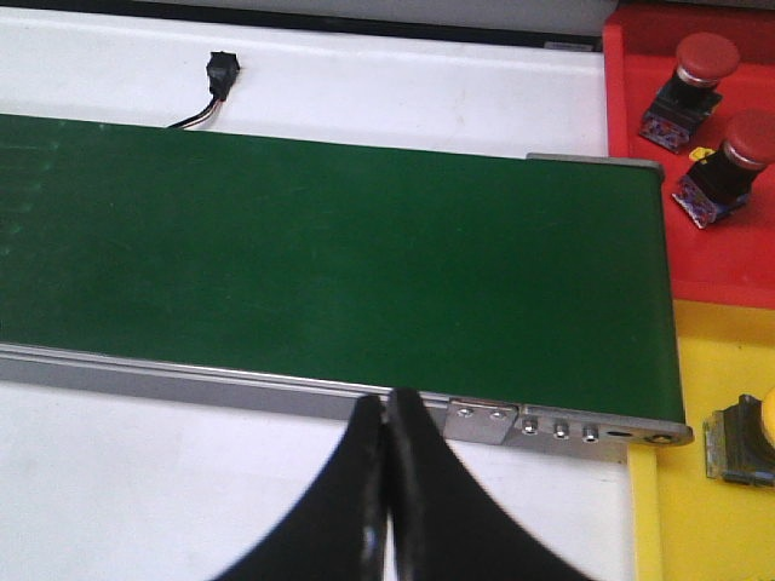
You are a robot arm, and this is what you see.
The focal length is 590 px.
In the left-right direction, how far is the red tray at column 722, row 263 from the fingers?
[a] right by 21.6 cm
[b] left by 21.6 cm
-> [a] right by 21.6 cm
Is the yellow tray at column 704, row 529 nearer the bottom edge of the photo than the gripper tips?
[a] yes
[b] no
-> [a] yes
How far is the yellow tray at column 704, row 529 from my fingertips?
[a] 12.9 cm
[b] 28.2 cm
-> [b] 28.2 cm
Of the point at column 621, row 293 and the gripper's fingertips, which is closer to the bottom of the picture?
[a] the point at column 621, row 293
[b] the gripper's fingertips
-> [b] the gripper's fingertips
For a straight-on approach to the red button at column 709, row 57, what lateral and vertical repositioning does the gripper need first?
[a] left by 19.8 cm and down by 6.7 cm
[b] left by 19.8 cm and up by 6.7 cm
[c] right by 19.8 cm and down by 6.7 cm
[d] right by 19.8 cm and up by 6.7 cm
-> [d] right by 19.8 cm and up by 6.7 cm
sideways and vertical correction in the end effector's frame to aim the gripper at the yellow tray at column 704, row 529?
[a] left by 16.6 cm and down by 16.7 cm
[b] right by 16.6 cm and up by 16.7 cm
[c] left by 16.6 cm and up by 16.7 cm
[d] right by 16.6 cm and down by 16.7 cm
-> [d] right by 16.6 cm and down by 16.7 cm
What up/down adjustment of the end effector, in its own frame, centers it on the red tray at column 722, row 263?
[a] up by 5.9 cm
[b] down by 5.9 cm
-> [b] down by 5.9 cm
